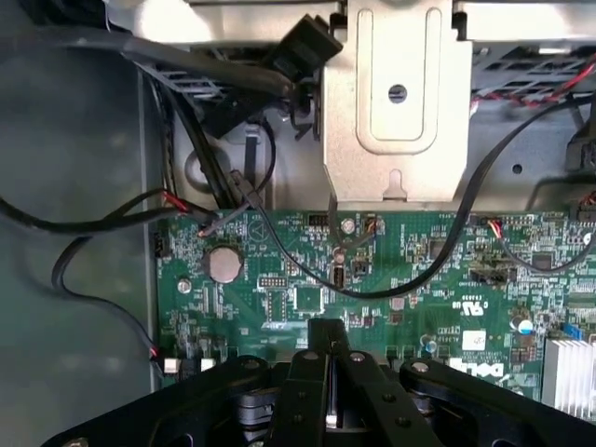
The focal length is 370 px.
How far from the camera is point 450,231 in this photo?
0.641 feet

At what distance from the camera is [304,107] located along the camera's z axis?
0.495 ft

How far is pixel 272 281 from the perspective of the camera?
212 mm

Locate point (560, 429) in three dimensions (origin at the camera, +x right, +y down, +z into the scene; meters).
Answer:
(0.053, 0.041, 0.074)

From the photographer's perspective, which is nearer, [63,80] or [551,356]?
[63,80]

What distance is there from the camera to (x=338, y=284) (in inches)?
7.74

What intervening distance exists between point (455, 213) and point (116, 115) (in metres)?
0.18

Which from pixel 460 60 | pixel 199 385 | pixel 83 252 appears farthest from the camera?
pixel 83 252

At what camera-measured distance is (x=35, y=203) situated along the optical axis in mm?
125

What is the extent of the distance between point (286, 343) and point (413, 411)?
0.14 metres

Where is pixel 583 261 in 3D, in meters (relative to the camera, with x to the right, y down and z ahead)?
(0.161, 0.019, 0.205)

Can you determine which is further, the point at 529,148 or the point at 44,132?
the point at 529,148

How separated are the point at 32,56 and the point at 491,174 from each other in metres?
0.23

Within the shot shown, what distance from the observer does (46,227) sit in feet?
0.35

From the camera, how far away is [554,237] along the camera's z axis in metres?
0.20

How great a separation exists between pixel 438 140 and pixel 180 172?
15.7 cm

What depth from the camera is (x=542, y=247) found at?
20.5 cm

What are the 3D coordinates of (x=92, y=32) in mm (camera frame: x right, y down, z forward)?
(-55, -53, 98)

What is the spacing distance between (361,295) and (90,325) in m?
0.13

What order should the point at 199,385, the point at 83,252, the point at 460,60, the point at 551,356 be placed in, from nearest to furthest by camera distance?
1. the point at 199,385
2. the point at 460,60
3. the point at 83,252
4. the point at 551,356

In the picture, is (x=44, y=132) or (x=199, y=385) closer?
(x=199, y=385)

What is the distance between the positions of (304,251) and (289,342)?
2.15 inches

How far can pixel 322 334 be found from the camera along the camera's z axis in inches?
5.28
